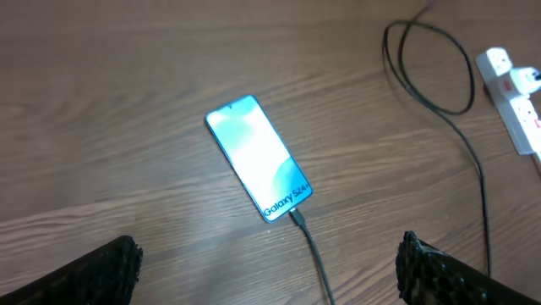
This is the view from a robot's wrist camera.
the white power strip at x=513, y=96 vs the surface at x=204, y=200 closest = the surface at x=204, y=200
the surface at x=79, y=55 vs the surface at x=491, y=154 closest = the surface at x=79, y=55
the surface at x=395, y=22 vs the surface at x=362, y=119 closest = the surface at x=362, y=119
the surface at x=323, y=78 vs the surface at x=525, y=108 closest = the surface at x=323, y=78
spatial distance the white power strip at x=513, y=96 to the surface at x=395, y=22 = 25 cm
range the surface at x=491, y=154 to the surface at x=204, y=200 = 50 cm
